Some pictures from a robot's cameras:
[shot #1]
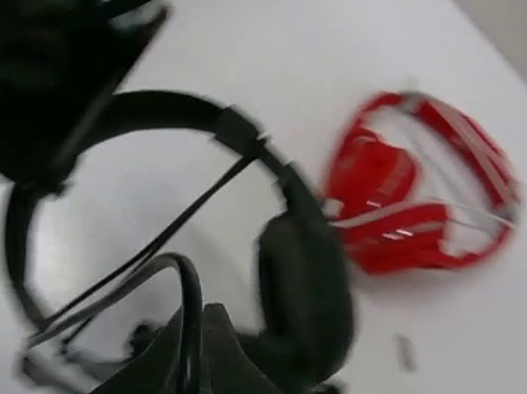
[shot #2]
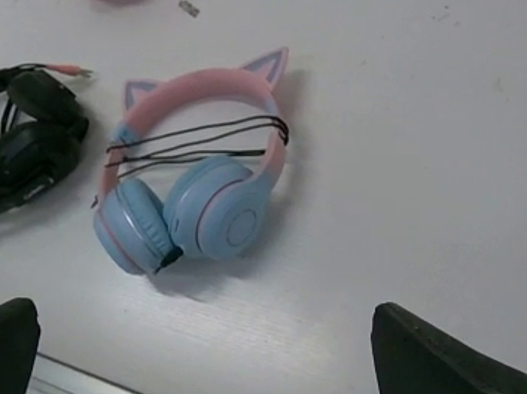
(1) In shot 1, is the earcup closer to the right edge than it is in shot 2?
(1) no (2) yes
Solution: (2)
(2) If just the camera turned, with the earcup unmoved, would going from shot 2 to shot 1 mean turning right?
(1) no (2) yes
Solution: (1)
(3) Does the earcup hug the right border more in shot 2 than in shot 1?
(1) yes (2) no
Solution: (2)
